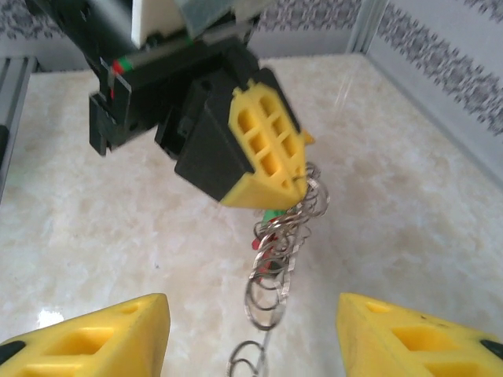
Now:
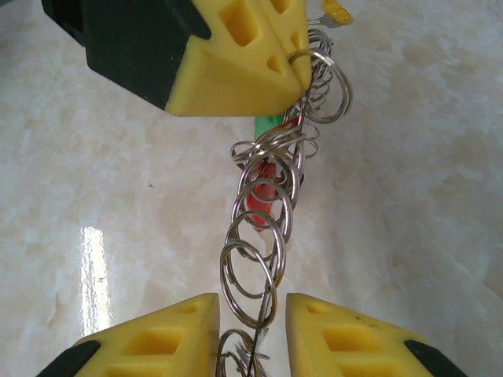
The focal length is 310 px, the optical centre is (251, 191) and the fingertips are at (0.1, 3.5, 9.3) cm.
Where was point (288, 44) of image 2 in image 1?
[293, 172]
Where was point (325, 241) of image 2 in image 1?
[304, 314]
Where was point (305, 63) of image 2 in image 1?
[303, 183]
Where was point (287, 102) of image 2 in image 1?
[290, 203]
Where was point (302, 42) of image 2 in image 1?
[302, 172]
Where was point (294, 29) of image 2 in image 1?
[298, 164]
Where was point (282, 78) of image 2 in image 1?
[289, 191]
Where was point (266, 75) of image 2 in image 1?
[281, 190]
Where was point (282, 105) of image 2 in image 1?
[287, 205]
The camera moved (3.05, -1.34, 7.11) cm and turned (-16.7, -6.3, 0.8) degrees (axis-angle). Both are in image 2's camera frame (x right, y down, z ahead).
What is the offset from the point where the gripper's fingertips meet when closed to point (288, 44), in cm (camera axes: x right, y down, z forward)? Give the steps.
In image 1: (293, 172)
Lens distortion: small
With the camera's turn undone = (293, 172) rotated by (16.7, 6.3, -0.8) degrees = (332, 74)
Disparity in x = 332 - 288 = 44 px
Pixels from centre = 332 - 251 = 81 px
Depth = (focal length × move right - pixels from centre × move ahead) / disparity = (310 × 3.05 - 81 × 7.11) / 44 = (945.5 - 575.91) / 44 = 369.59 / 44 = 8.4 cm
Right of the camera = (x - centre x) × depth / focal length = (288 - 251) × 8.4 / 310 = 1.0 cm
Down from the camera = (y - centre y) × depth / focal length = (44 - 191) × 8.4 / 310 = -4.0 cm
From the fingertips = (right, down, depth) - fingertips = (1.0, -4.0, 8.4) - (0.1, 3.5, 9.3) = (0.9, -7.5, -0.9) cm
Would the fingertips close on that exact spot? no
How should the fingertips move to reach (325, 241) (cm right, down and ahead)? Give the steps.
In image 1: (304, 314)
Lens distortion: small
With the camera's turn undone = (304, 314) rotated by (16.7, 6.3, -0.8) degrees = (336, 219)
Disparity in y = 219 - 241 = -22 px
Pixels from centre = 219 - 191 = 28 px
Depth = (focal length × move down - pixels from centre × move ahead) / disparity = (310 × (-1.34) - 28 × 7.11) / (-22) = (-415.4 - 199.08) / (-22) = -614.48 / (-22) = 27.9 cm
Right of the camera = (x - centre x) × depth / focal length = (325 - 251) × 27.9 / 310 = 6.7 cm
Down from the camera = (y - centre y) × depth / focal length = (241 - 191) × 27.9 / 310 = 4.5 cm
From the fingertips = (right, down, depth) - fingertips = (6.7, 4.5, 27.9) - (0.1, 3.5, 9.3) = (6.6, 1.0, 18.6) cm
Would the fingertips close on that exact spot? no
